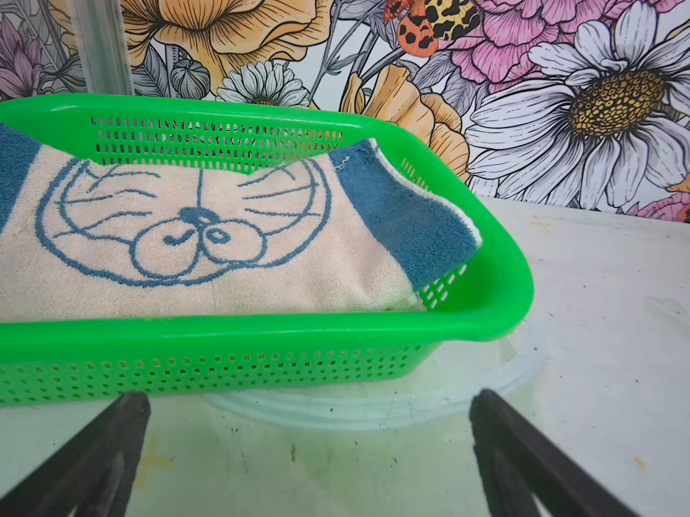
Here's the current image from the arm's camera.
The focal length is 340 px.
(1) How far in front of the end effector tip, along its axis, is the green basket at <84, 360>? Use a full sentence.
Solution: The forward offset of the green basket at <84, 360> from the gripper's fingertips along the gripper's axis is 3.0 cm.
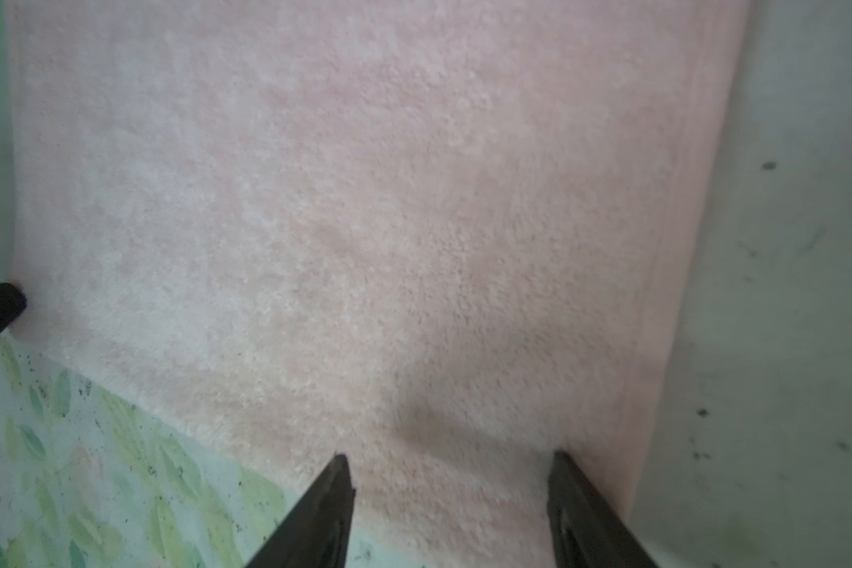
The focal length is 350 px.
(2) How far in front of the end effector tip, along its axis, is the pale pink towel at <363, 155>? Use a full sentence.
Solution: The forward offset of the pale pink towel at <363, 155> from the gripper's fingertips along the gripper's axis is 4.8 cm.
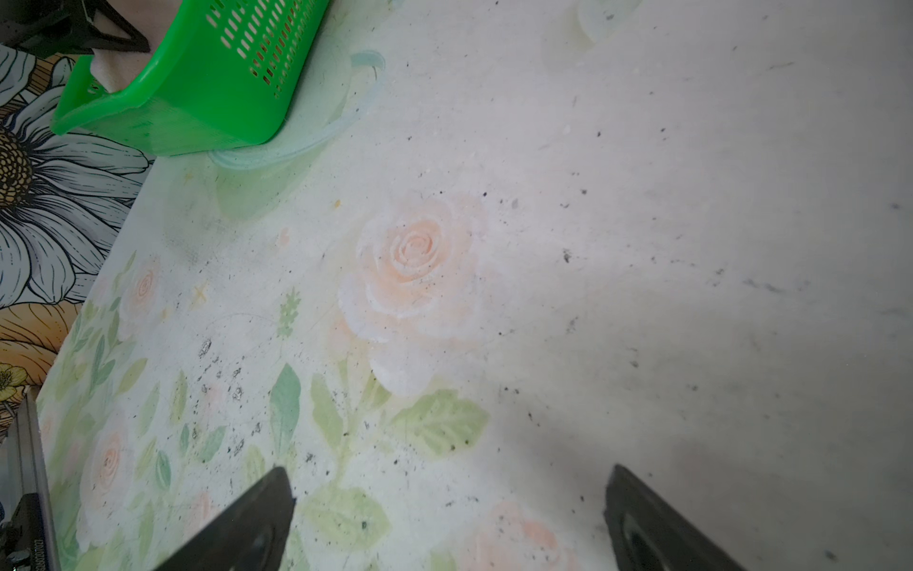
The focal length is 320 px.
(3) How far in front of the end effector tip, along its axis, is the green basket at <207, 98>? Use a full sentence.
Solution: The forward offset of the green basket at <207, 98> from the gripper's fingertips along the gripper's axis is 23.6 cm.
